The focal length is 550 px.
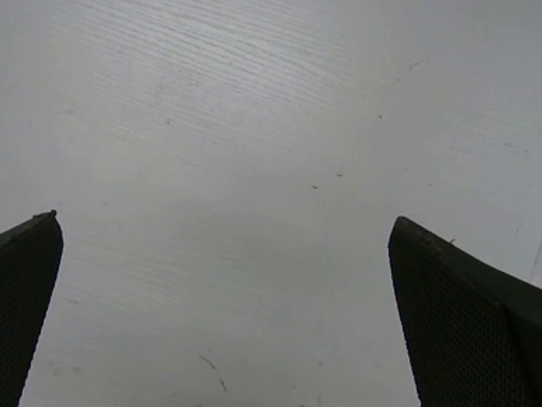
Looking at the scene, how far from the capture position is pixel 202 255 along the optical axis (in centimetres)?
43.7

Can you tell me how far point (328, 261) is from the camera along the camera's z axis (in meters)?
0.445

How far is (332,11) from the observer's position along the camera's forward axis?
437 mm

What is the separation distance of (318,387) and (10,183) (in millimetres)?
292

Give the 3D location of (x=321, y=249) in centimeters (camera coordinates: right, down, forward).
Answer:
(4.0, 3.6, 44.4)

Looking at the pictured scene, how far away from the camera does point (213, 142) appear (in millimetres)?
434

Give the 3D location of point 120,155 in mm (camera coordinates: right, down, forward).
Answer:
(-119, -38, 428)

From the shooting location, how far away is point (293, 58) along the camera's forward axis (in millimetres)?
436

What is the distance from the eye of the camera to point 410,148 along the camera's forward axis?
1.467ft

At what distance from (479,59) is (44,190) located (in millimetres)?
365

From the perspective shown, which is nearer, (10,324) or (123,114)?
(10,324)

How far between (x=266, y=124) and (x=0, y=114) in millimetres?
210

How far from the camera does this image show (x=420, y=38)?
1.456 feet

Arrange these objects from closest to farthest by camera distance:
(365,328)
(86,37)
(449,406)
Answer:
(449,406) → (86,37) → (365,328)

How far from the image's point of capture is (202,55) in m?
0.430

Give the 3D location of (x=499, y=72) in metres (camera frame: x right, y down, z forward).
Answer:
(0.186, -0.107, 0.450)

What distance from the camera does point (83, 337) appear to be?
17.01 inches

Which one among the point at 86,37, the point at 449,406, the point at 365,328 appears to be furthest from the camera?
the point at 365,328

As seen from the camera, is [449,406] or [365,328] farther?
[365,328]

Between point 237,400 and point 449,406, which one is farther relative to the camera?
point 237,400

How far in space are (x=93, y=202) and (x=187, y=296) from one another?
0.344 ft

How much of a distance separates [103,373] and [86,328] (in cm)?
3.8

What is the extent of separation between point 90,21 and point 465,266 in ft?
1.292
